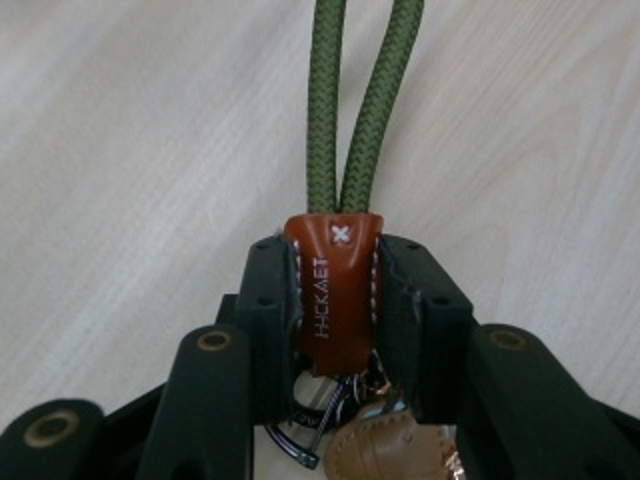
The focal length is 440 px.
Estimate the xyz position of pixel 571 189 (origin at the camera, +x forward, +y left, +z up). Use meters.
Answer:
(0.132, -0.075, 0.015)

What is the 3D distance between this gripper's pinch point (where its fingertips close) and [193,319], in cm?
4.2

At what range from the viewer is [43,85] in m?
0.122

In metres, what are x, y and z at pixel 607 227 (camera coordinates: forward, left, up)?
(0.132, -0.085, 0.004)

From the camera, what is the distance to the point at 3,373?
111mm

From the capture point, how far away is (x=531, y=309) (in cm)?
12.6

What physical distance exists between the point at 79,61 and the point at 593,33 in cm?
15.8

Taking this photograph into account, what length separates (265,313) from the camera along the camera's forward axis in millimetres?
73

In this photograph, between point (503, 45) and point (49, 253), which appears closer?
point (49, 253)

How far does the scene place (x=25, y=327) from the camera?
0.113 metres

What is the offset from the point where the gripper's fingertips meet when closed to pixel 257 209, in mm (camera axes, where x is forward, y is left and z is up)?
(9, 22, 16)

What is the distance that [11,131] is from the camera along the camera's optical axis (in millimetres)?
119

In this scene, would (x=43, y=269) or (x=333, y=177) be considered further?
(x=43, y=269)

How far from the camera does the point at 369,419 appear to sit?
0.092 meters

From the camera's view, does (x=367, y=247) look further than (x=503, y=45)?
No

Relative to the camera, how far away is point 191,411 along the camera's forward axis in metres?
0.055

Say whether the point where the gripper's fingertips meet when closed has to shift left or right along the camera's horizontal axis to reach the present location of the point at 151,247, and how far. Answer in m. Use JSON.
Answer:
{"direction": "left", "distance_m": 0.051}

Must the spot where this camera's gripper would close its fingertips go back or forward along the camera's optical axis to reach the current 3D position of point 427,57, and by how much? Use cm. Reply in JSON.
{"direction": "forward", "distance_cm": 2.0}

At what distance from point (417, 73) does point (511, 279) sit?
0.067 meters

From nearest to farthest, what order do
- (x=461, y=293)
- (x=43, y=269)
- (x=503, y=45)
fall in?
(x=461, y=293) → (x=43, y=269) → (x=503, y=45)

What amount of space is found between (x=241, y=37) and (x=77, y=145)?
58mm

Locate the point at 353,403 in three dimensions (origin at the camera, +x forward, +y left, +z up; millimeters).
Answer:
(94, -7, -35)

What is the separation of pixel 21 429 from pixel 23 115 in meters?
0.101

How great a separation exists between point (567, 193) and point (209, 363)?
0.385 ft

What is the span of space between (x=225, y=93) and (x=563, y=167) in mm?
103

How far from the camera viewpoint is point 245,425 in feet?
0.173

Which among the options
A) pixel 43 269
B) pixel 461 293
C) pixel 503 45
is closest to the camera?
pixel 461 293
